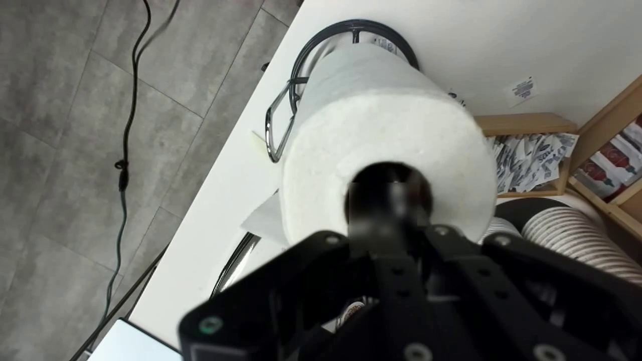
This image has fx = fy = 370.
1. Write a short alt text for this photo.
A black gripper reaches toward a white paper roll on a white tabletop, seen from above.
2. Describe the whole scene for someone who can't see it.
A camera looks down past dark gripper parts at a thick white roll in a black wire holder on a white table. Striped cylinders and brown, box-like compartments holding packets are on the right. On the left is a grey tiled floor with a dark cable running across it.
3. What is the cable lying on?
The cable is lying on the grey tiled floor.
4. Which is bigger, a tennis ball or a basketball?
A basketball is bigger than a tennis ball.
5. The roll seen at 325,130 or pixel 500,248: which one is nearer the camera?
pixel 500,248
